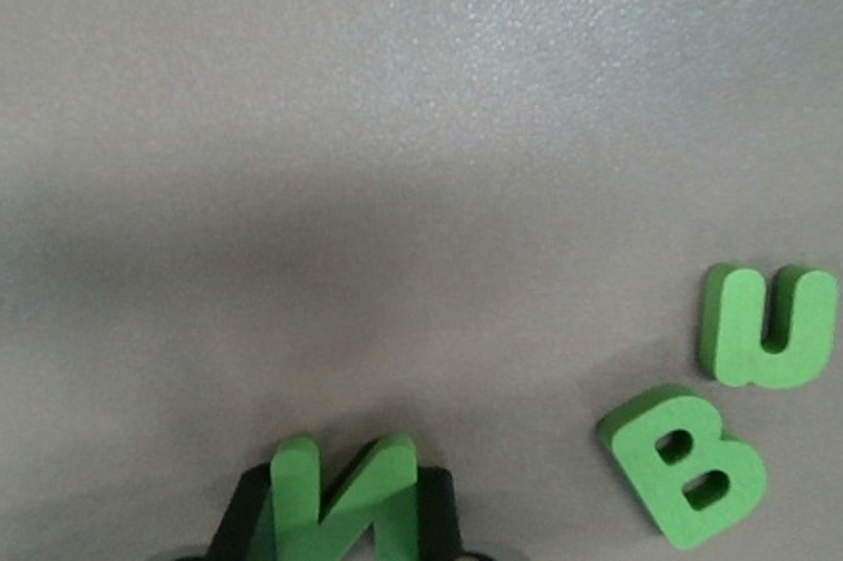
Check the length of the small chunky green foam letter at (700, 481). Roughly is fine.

About 3 centimeters.

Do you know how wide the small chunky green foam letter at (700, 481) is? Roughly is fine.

About 2 centimeters.

